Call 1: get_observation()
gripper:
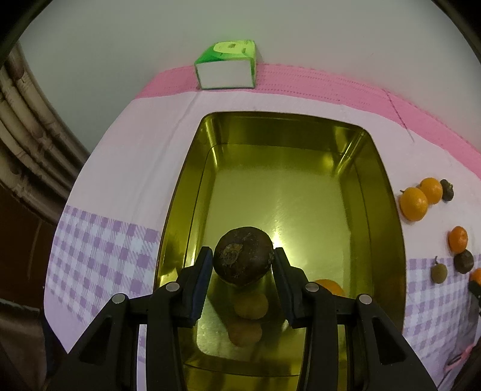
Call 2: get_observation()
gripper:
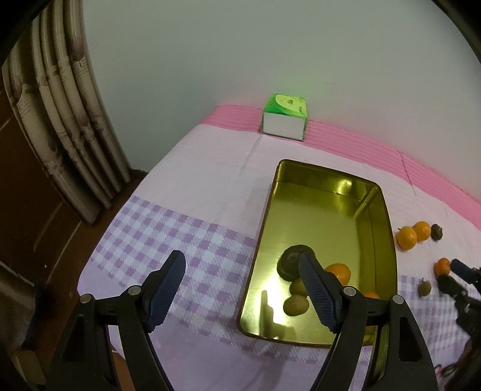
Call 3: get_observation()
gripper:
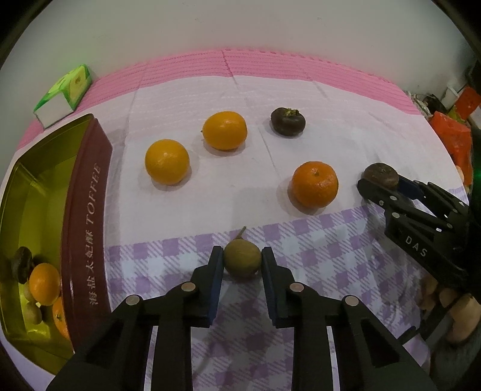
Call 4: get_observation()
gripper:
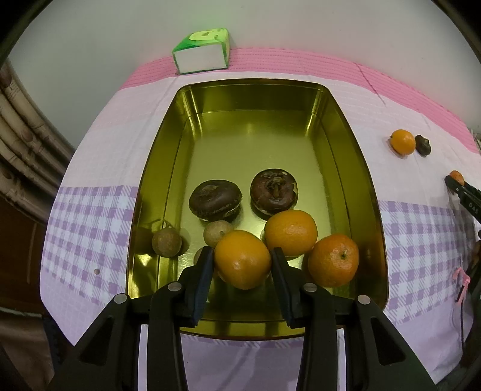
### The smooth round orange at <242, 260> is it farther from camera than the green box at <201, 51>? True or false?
false

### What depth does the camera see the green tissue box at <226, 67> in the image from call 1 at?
~23.5 centimetres

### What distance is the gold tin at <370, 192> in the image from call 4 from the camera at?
~11.5 centimetres

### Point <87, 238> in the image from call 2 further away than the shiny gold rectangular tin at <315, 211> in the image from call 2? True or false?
true

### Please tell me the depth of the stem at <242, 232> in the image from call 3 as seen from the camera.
~13.6 centimetres

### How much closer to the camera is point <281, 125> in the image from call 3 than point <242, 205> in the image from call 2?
9.6 centimetres

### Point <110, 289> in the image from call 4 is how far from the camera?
~13.6 centimetres

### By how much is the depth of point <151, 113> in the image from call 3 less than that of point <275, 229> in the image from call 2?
5.6 centimetres

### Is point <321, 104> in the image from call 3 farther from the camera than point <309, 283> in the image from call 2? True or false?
true

